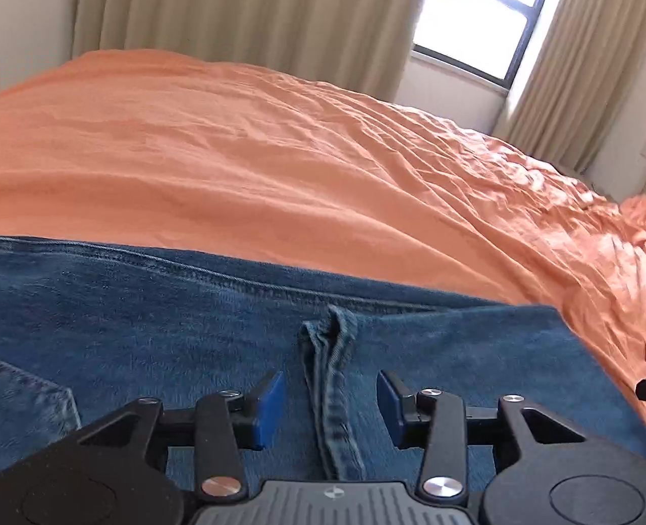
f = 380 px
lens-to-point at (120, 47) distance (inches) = 47
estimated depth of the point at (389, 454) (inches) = 7
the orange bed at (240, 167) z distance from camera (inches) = 16
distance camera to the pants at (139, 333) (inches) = 8
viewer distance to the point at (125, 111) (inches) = 17
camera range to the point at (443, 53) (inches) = 62
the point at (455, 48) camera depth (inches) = 61
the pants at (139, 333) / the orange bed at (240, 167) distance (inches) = 10
